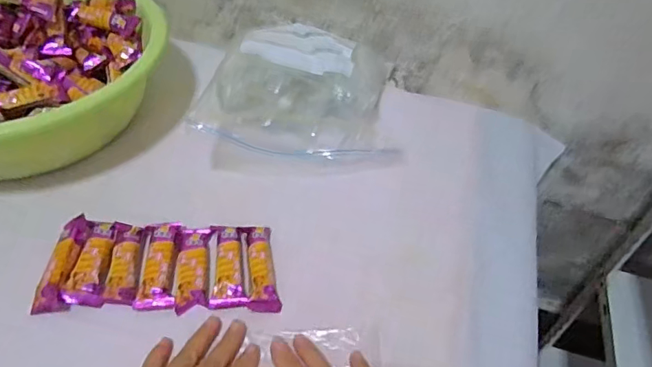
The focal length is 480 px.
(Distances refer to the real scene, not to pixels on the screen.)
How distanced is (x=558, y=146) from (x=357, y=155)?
1.014ft

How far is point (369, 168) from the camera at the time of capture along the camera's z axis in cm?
55.4

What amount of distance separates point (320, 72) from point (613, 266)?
20.31 inches

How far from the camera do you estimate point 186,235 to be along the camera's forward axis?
46.2 cm

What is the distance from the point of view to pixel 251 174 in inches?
21.47

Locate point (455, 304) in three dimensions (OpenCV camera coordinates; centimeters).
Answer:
(12.1, 11.2, 44.8)

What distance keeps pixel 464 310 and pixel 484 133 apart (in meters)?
0.270

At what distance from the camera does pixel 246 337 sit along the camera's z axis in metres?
0.409

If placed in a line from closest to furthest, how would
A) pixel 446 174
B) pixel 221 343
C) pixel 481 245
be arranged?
1. pixel 221 343
2. pixel 481 245
3. pixel 446 174

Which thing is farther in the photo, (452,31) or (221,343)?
(452,31)

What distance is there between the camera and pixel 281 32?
22.90 inches

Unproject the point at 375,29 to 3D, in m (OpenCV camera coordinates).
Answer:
(0.067, -0.211, 0.657)

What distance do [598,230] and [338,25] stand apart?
53.1 centimetres

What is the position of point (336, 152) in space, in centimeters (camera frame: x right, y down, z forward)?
(1.2, -3.6, 56.1)

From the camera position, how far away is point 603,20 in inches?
22.37

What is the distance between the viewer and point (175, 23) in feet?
2.465

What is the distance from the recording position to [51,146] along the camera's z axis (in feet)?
1.556

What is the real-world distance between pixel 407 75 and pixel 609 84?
0.256 m

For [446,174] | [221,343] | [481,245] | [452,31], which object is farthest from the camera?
[452,31]

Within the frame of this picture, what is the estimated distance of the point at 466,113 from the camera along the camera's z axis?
0.639 metres

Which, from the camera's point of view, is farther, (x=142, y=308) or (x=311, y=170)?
(x=311, y=170)

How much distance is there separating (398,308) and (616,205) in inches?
18.35

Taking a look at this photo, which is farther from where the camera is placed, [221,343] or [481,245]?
[481,245]
